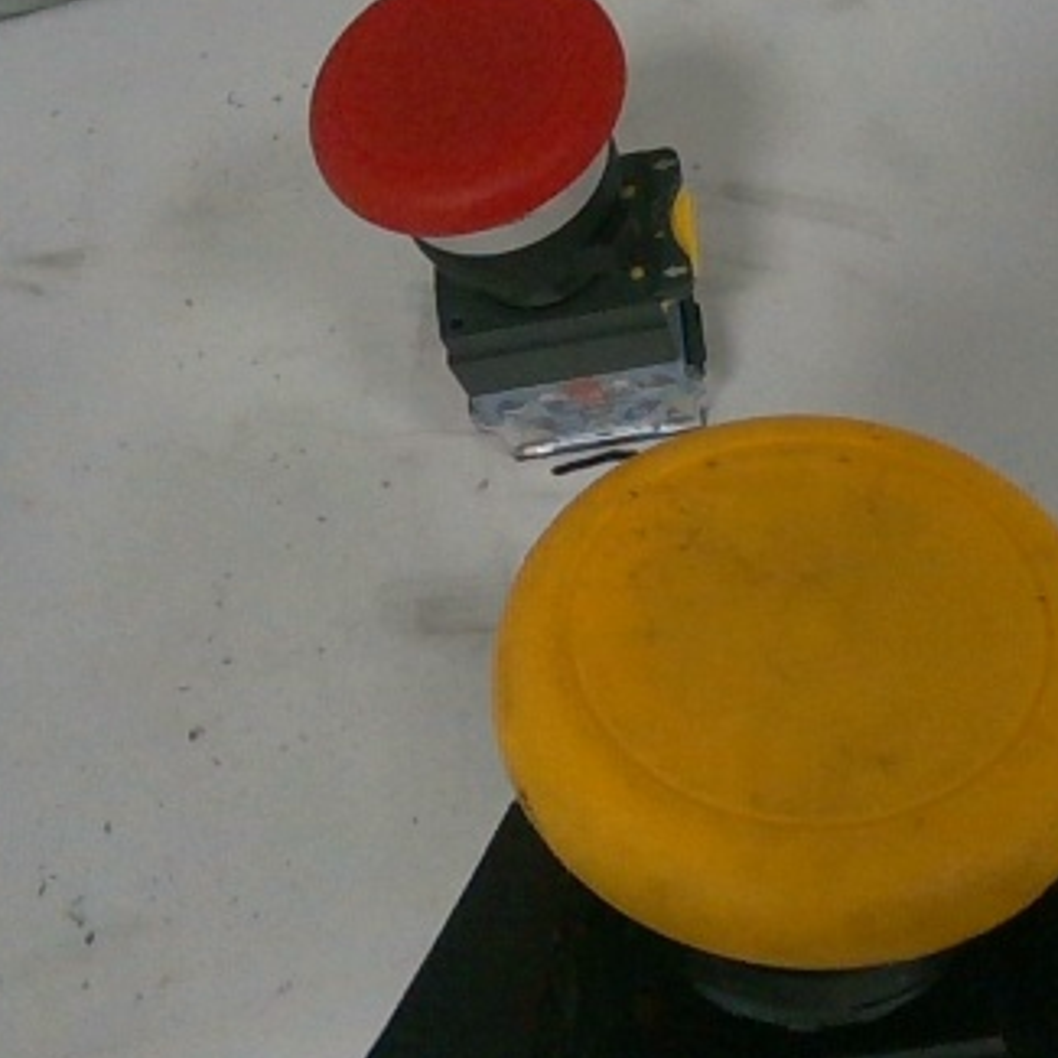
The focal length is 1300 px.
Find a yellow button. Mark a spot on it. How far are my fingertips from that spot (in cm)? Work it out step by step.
Where the fingertips would meet: at (731, 733), depth ≈ 10.0 cm
Yellow button: at (812, 678), depth ≈ 7.1 cm
Ahead = object depth - fingertip depth = 7.1 - 10.0 = -2.9 cm
Right of the fingertips ≈ 0.2 cm
Down from the fingertips ≈ -0.9 cm
Straight-line distance = √(ahead² + right² + down²) = √((-2.9)² + 0.2² + (-0.9)²) = 3.0 cm
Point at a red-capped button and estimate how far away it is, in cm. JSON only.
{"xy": [473, 86], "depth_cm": 15.0}
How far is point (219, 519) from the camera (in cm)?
21.9
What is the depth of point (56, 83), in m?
0.271
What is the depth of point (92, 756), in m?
0.206
